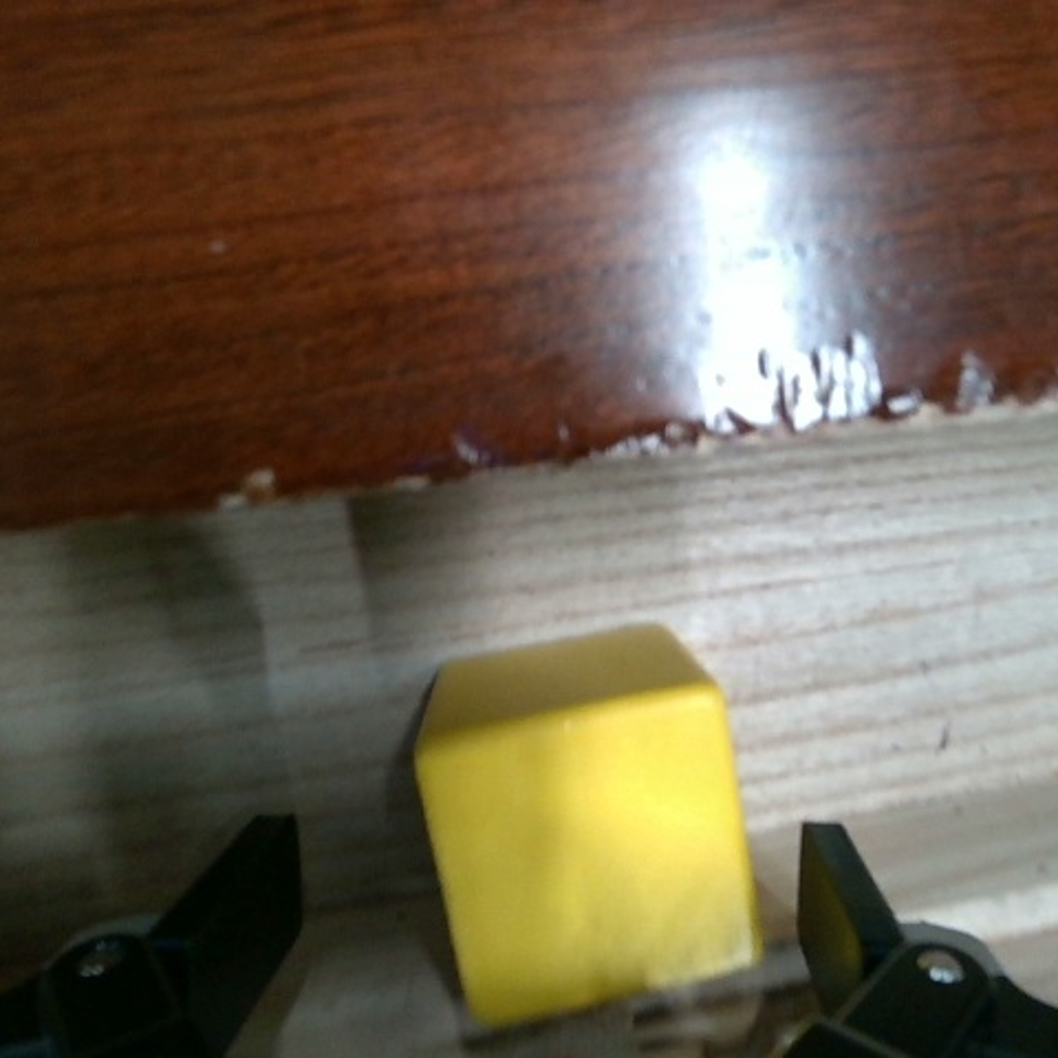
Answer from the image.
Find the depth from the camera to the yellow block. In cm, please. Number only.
13.3
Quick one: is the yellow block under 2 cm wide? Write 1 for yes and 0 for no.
0
